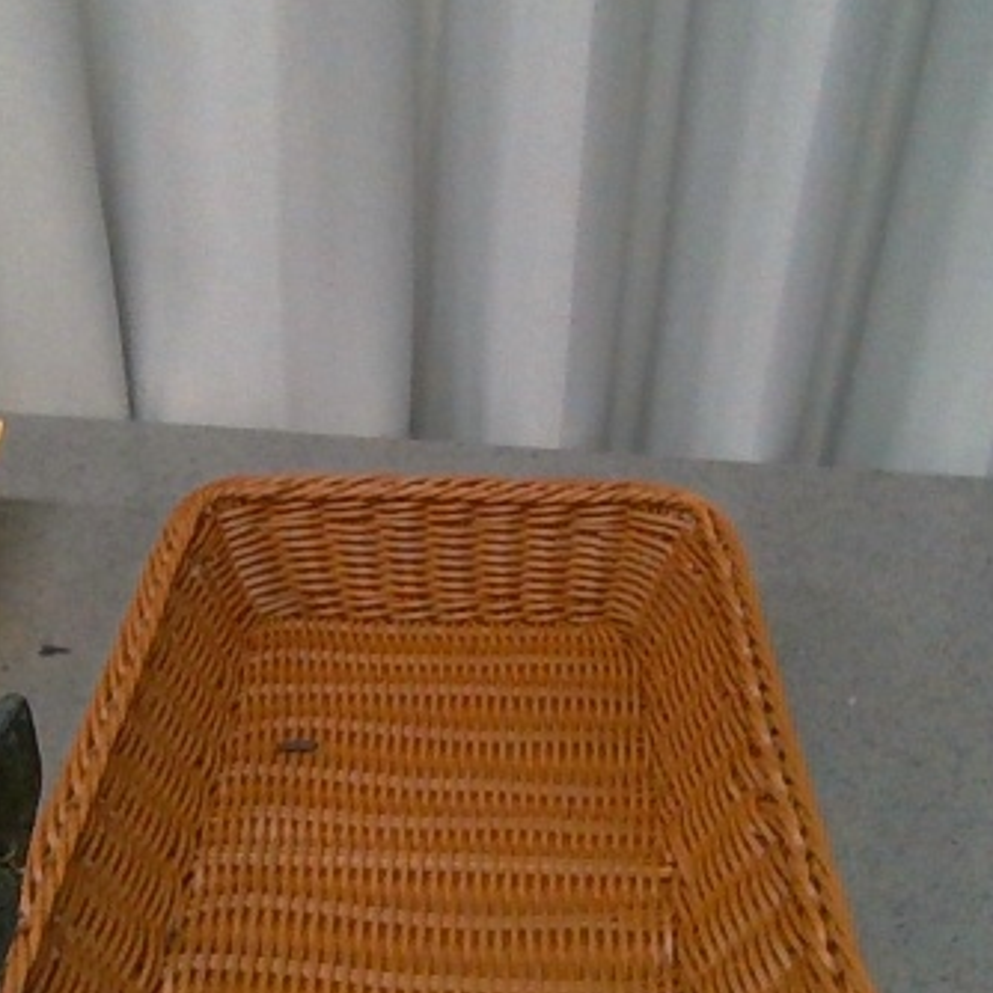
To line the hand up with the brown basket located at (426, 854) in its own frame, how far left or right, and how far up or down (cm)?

You'd move 0.1 centimeters to the left and 26.1 centimeters down.

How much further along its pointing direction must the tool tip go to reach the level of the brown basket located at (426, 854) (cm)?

21.7 centimeters or so.

